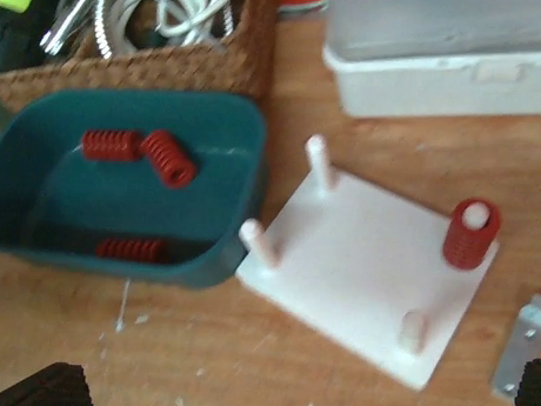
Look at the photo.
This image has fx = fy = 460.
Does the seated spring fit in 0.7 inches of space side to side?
No
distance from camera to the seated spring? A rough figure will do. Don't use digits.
Eleven inches
